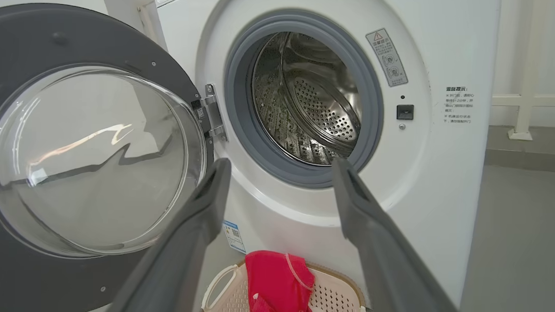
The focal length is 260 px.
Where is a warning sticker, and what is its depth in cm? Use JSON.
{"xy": [379, 39], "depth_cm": 34.1}
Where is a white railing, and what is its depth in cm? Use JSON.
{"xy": [526, 99], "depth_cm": 93.1}
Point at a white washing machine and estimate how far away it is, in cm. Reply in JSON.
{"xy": [332, 29], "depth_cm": 37.0}
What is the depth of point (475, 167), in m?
0.317
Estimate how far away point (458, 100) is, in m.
0.300
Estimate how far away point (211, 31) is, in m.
0.506
